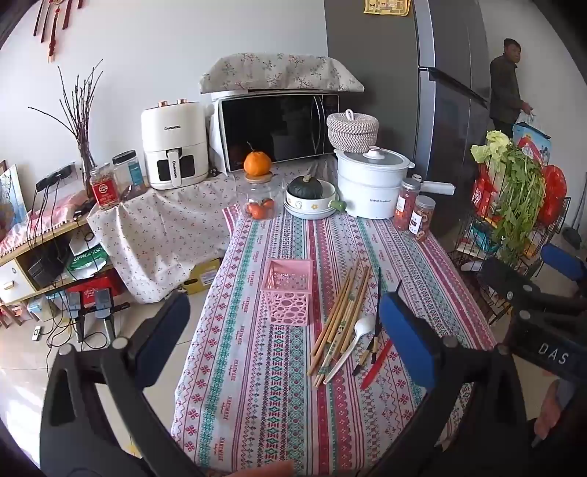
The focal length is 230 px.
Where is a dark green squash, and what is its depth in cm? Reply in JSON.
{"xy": [304, 186], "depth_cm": 63.6}
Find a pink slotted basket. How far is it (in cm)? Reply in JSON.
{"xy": [282, 305], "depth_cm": 34.8}
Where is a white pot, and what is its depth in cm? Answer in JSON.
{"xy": [369, 178], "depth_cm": 56.6}
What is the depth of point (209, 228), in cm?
82.1
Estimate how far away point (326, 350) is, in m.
0.33
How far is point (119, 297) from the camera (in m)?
0.79
